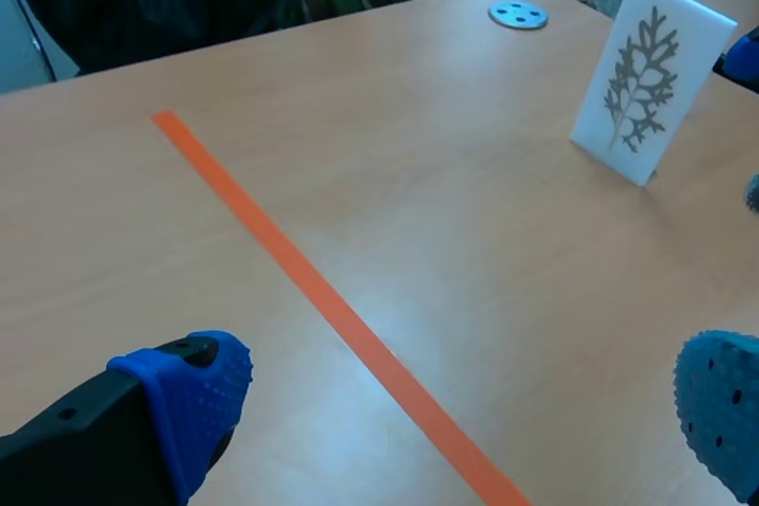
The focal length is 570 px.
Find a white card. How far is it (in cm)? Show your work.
Pixel: (651, 78)
Edge pixels: (599, 56), (692, 105)
Apparent span = sqrt((692 - 599)**2 + (105 - 56)**2) = 105 px
Real span ~ 8.5 cm
Distance from the camera = focal length * real span / apparent span = 570 * 8.5 / 105 = 46.1 cm
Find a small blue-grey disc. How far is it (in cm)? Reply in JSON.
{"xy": [518, 13], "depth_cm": 66.0}
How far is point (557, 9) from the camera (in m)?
0.681
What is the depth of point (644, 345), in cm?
38.4
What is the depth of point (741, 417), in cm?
9.4
